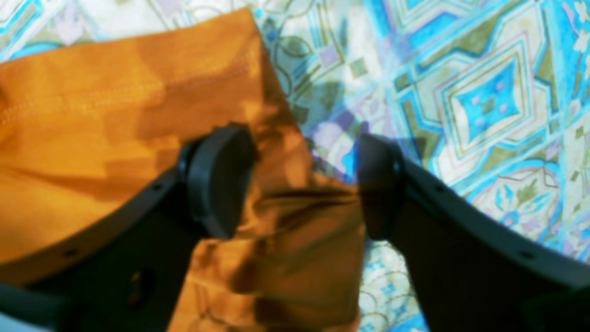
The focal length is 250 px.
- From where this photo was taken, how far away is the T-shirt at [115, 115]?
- The depth of the T-shirt at [115, 115] is 86 millimeters.
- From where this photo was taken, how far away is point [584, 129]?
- The depth of point [584, 129] is 149 millimeters.
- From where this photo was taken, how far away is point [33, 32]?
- The depth of point [33, 32] is 84 millimeters.
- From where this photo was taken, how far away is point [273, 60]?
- The depth of point [273, 60] is 97 millimeters.
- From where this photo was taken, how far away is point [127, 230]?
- The depth of point [127, 230] is 62 millimeters.
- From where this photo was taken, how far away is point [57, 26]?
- The depth of point [57, 26] is 84 millimeters.
